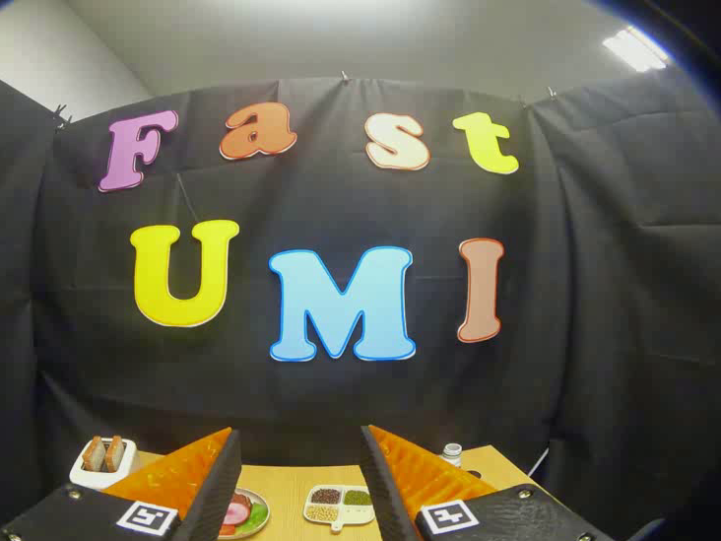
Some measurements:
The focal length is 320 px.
Is the spot at (152, 433) further away from the camera than the spot at (113, 493)?
Yes.
Is the spot at (511, 179) further away from the camera than the spot at (312, 299)?
Yes.
Is the spot at (146, 262) further away from the camera than the spot at (555, 265)?
No.
